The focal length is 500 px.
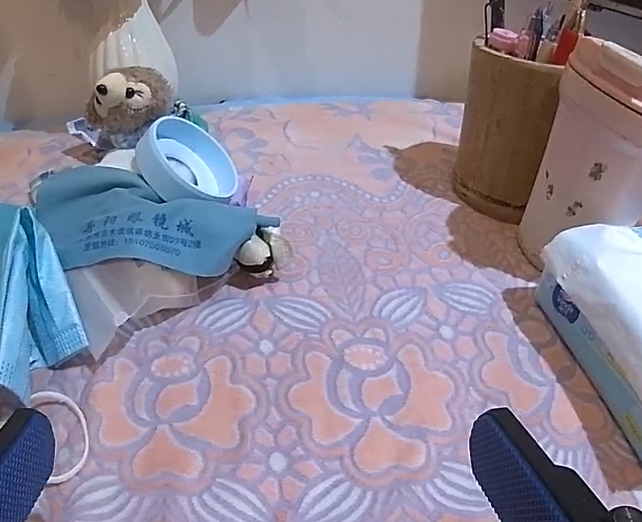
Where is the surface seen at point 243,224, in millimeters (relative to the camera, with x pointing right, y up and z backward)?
(-41, 20, -264)

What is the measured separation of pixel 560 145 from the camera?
259 mm

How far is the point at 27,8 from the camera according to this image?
43.8 cm

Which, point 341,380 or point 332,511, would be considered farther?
point 341,380

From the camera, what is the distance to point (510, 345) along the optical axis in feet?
0.827

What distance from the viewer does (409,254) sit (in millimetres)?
312

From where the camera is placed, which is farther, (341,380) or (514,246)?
(514,246)

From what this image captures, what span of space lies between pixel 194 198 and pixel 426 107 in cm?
31.2

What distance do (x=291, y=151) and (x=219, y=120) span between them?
0.316 feet

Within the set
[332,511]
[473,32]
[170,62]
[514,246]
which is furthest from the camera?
[473,32]

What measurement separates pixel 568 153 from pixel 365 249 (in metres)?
0.140

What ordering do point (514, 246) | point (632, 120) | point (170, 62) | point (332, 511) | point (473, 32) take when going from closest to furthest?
point (332, 511), point (632, 120), point (514, 246), point (170, 62), point (473, 32)

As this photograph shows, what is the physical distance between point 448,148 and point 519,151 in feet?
0.397

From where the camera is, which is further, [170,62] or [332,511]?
[170,62]

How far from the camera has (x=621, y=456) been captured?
19.5cm

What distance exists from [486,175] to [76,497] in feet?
1.046

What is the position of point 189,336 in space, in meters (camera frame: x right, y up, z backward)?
(-0.069, -0.040, -0.253)

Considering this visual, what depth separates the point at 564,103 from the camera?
9.85 inches

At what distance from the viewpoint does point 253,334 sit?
0.257m

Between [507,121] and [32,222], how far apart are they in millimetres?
292

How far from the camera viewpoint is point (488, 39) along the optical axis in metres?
0.302

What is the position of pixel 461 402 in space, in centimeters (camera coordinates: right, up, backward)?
(6.9, -6.7, -22.6)

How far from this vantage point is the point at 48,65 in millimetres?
487
